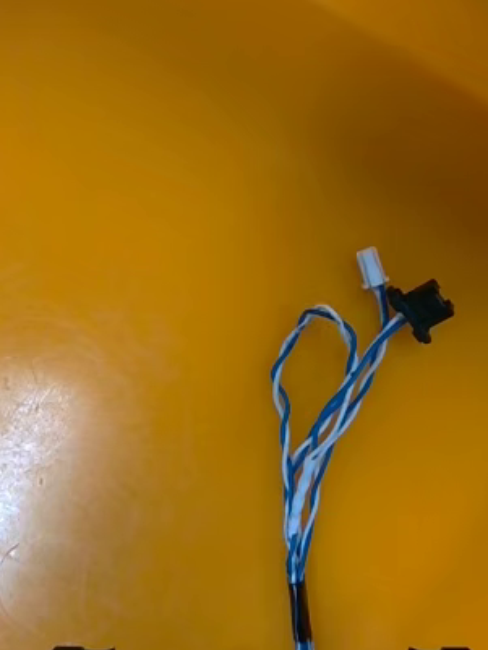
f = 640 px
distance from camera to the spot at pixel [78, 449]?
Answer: 155 mm
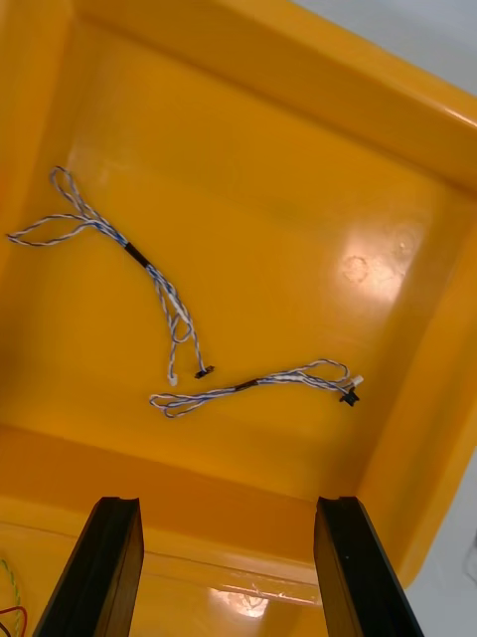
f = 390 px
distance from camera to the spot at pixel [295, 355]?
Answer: 292 mm
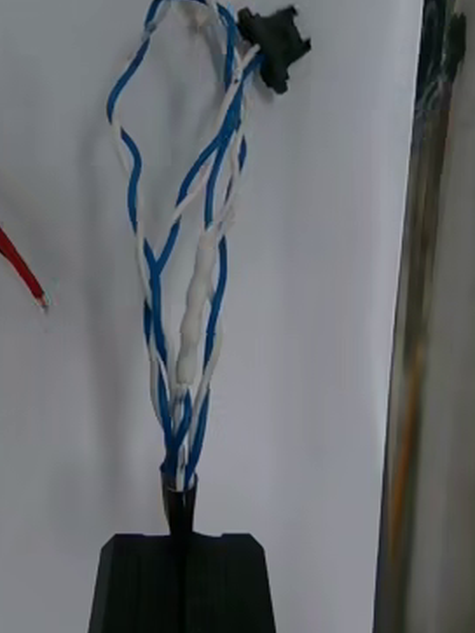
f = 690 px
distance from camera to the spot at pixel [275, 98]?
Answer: 121 mm
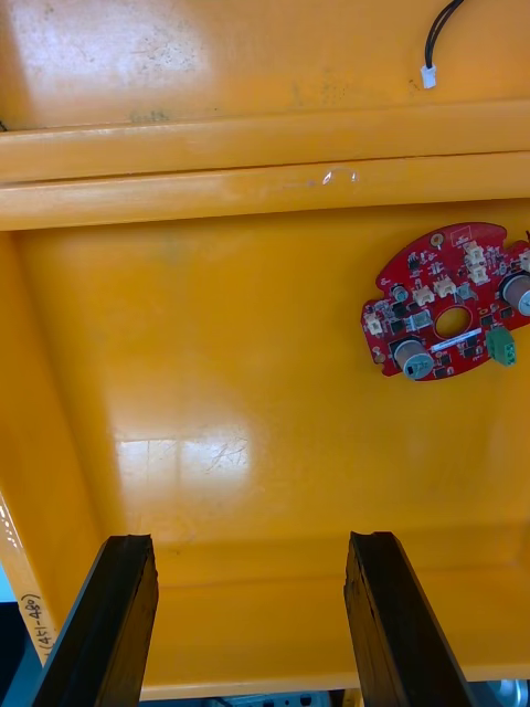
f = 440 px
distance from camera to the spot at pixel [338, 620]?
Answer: 290 mm
